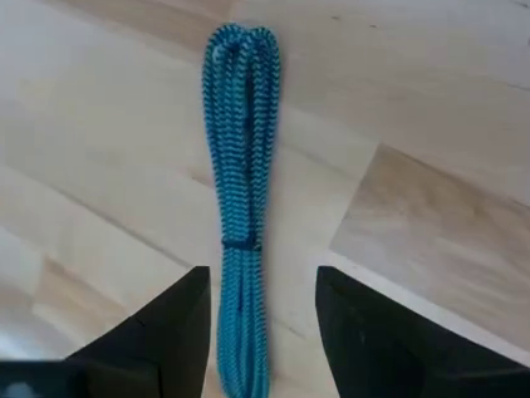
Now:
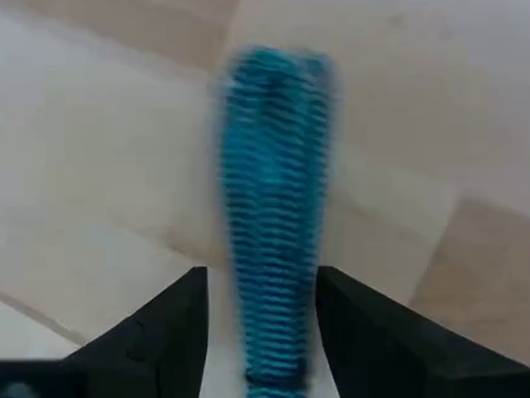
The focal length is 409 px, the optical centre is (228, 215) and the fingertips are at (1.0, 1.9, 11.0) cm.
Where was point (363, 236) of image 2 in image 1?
[312, 172]
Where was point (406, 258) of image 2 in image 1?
[341, 187]
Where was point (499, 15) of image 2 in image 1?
[407, 15]
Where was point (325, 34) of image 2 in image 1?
[287, 26]
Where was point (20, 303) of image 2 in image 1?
[104, 214]
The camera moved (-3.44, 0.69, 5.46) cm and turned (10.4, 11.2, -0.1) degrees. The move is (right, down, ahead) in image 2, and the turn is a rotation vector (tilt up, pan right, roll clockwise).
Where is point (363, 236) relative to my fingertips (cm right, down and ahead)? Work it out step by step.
Same point in image 1: (312, 172)
Lens distortion: small
With the camera's turn undone = (312, 172) rotated by (-10.4, -11.2, 0.1) degrees = (231, 247)
Parallax in x = 231 − 363 = -132 px
Pixels from centre = 231 − 228 = 3 px
Depth = (focal length × move right − pixels from centre × move ahead) / parallax = (409 × (-3.44) − 3 × 5.46) / (-132) = (-1406.96 − 16.38) / (-132) = -1423.34 / (-132) = 10.8 cm
Right of the camera = (x − centre x) × depth / focal length = (363 − 228) × 10.8 / 409 = 3.6 cm
Down from the camera = (y − centre y) × depth / focal length = (236 − 215) × 10.8 / 409 = 0.6 cm
Offset = (right, down, depth) − fingertips = (3.6, 0.6, 10.8) − (1.0, 1.9, 11.0) = (2.6, -1.3, -0.2) cm
Between the fingers? maybe
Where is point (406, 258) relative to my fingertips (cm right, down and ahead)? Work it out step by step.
Same point in image 1: (341, 187)
Lens distortion: small
With the camera's turn undone = (341, 187) rotated by (-10.4, -11.2, 0.1) degrees = (258, 262)
Parallax in x = 258 − 406 = -148 px
Pixels from centre = 258 − 228 = 30 px
Depth = (focal length × move right − pixels from centre × move ahead) / parallax = (409 × (-3.44) − 30 × 5.46) / (-148) = (-1406.96 − 163.8) / (-148) = -1570.76 / (-148) = 10.6 cm
Right of the camera = (x − centre x) × depth / focal length = (406 − 228) × 10.6 / 409 = 4.6 cm
Down from the camera = (y − centre y) × depth / focal length = (258 − 215) × 10.6 / 409 = 1.1 cm
Offset = (right, down, depth) − fingertips = (4.6, 1.1, 10.6) − (1.0, 1.9, 11.0) = (3.6, -0.8, -0.4) cm
Between the fingers? maybe
